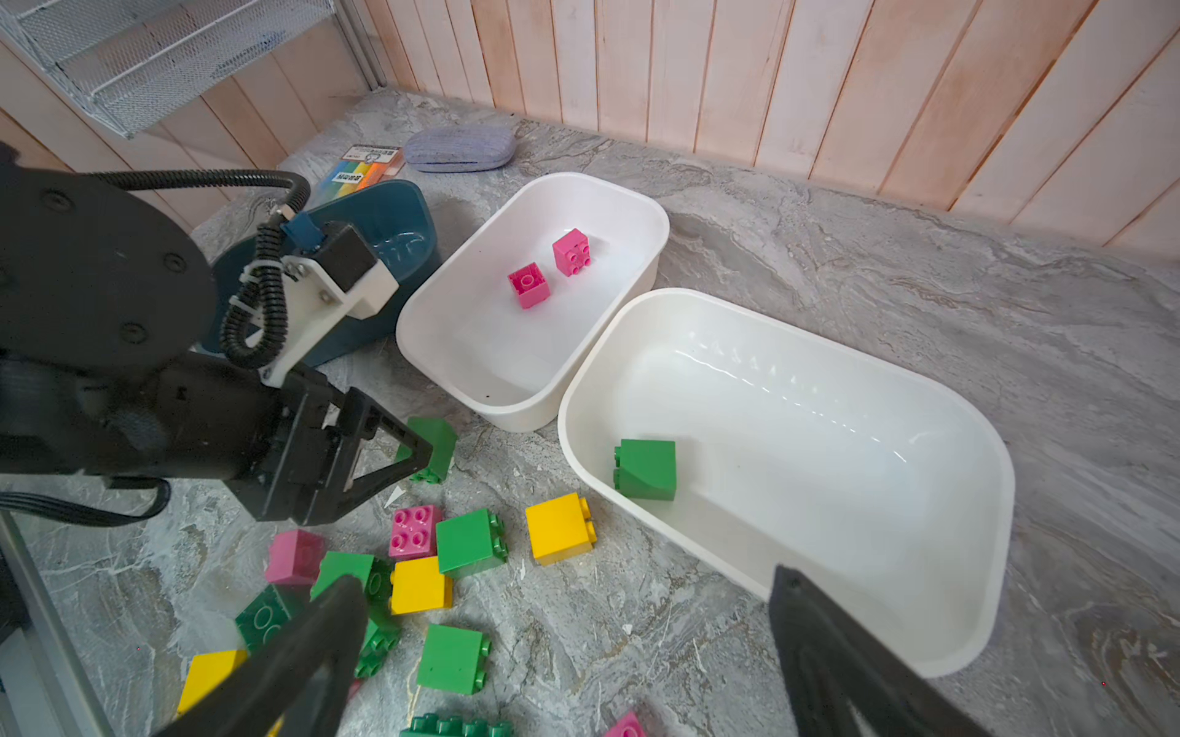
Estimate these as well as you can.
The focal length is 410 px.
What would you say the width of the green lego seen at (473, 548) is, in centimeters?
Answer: 4.5 centimeters, roughly.
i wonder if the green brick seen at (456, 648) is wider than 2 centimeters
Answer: Yes
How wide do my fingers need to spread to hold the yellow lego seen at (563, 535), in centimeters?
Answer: Roughly 4.2 centimeters.
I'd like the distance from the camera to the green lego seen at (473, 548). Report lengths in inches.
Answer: 11.1 inches or so.
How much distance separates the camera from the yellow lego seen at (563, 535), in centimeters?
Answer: Estimated at 27.7 centimeters.
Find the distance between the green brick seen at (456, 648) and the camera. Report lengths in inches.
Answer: Looks like 10.5 inches.
